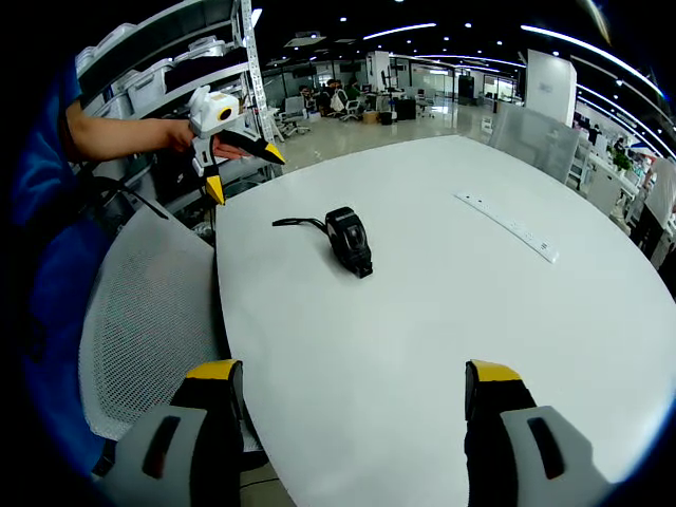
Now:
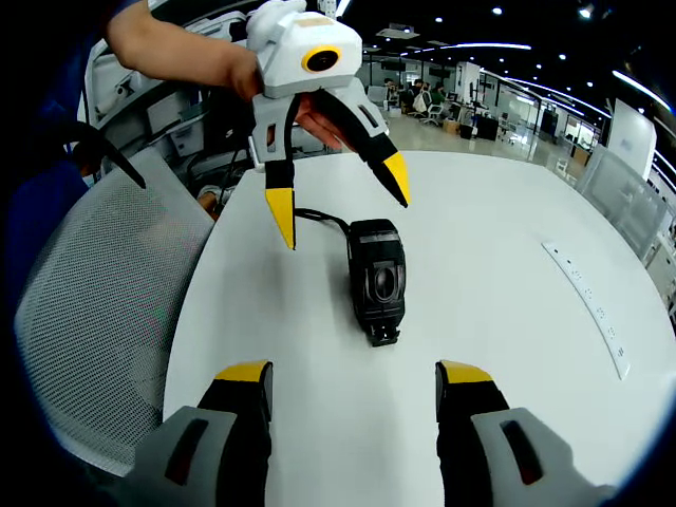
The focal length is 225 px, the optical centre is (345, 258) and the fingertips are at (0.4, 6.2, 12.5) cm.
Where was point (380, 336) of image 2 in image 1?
[362, 270]
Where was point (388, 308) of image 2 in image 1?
[361, 252]
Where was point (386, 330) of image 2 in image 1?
[364, 266]
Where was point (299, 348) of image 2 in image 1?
[316, 292]
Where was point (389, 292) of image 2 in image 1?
[359, 240]
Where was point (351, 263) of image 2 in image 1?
[331, 238]
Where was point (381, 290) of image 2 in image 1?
[355, 240]
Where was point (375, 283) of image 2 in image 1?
[351, 237]
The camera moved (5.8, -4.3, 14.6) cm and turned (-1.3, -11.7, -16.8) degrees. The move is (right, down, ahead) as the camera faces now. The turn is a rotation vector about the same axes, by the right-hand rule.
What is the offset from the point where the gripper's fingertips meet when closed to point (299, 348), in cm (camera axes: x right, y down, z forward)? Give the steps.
Same point in image 1: (316, 292)
Lens distortion: too large to triangulate
Depth ≈ 19.6 cm
Right of the camera ≈ -4.3 cm
Down from the camera ≈ 8.4 cm
Offset = (right, down, depth) − fingertips = (-4.3, 8.4, 19.6) − (0.4, 6.2, 12.5) = (-4.7, 2.2, 7.1) cm
Between the fingers? no
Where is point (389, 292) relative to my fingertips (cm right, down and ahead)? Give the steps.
Same point in image 1: (359, 240)
Lens distortion: small
Corrected for the turn = (359, 240) rotated by (1.3, 11.7, 16.8) degrees = (411, 246)
Disparity in y = 246 − 292 = -46 px
Pixels from centre = 246 − 258 = -12 px
Depth = (focal length × move down − pixels from centre × move ahead) ÷ disparity = (225 × (-4.3) − (-12) × 14.6) ÷ (-46) = (-967.5 − (-175.2)) ÷ (-46) = -792.3 ÷ (-46) = 17.2 cm
Right of the camera = (x − centre x) × depth ÷ focal length = (389 − 345) × 17.2 ÷ 225 = 3.4 cm
Down from the camera = (y − centre y) × depth ÷ focal length = (292 − 258) × 17.2 ÷ 225 = 2.6 cm
Offset = (right, down, depth) − fingertips = (3.4, 2.6, 17.2) − (0.4, 6.2, 12.5) = (3.0, -3.6, 4.7) cm
Between the fingers? no
